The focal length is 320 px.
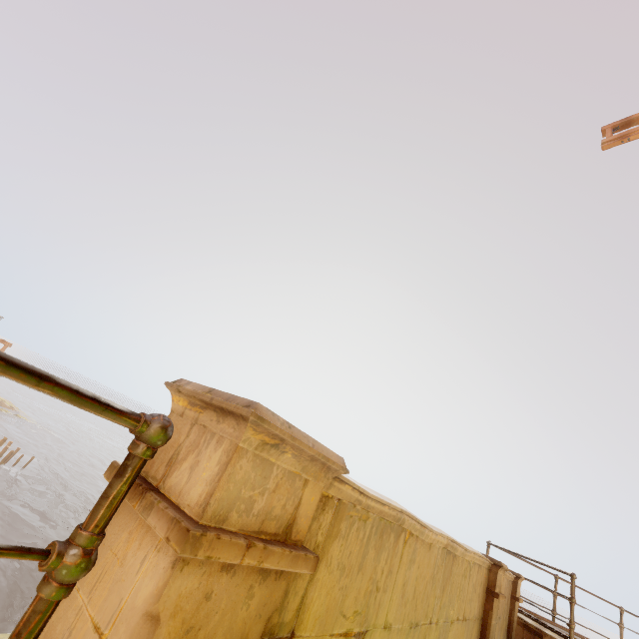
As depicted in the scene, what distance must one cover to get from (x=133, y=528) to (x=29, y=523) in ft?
97.7

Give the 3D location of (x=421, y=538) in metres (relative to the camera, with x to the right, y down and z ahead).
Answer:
(0.77, 1.65, 2.40)

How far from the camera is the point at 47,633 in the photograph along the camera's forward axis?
937 millimetres

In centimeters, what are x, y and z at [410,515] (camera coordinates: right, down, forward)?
(62, 133, 217)

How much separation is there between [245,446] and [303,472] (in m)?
0.33

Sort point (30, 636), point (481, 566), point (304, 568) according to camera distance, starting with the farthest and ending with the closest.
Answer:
point (481, 566) → point (304, 568) → point (30, 636)

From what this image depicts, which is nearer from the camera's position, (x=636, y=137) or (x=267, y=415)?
(x=267, y=415)

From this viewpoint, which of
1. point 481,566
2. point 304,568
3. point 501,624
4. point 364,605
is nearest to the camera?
point 304,568

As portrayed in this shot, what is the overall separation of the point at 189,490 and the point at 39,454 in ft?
159

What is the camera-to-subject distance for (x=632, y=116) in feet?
30.1

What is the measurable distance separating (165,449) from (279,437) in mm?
438

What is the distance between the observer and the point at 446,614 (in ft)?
9.72

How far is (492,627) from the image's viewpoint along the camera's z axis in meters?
4.15

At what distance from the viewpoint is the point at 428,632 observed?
2.61m

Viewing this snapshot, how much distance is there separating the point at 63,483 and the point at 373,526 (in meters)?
40.5

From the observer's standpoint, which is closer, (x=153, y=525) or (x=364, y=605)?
(x=153, y=525)

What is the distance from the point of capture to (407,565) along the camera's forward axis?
7.35 ft

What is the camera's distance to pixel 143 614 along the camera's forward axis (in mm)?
814

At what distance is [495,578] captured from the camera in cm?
427

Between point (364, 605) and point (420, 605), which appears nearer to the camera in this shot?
point (364, 605)

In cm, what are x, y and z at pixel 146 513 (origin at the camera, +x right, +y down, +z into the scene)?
(-50, 56, 93)

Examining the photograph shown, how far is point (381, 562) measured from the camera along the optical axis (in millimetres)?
1941

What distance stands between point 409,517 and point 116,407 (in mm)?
2087
